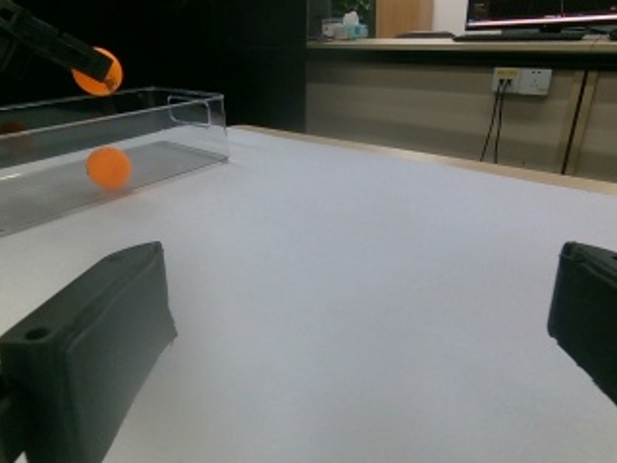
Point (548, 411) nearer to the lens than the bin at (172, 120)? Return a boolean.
true
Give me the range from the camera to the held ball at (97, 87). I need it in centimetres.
It's about 37.3cm away.
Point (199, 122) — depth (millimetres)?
Somewhere near 452mm.
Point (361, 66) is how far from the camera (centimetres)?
Approximately 165.6cm.
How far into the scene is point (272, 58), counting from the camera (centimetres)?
Its depth is about 126.6cm.
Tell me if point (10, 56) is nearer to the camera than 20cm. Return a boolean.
false
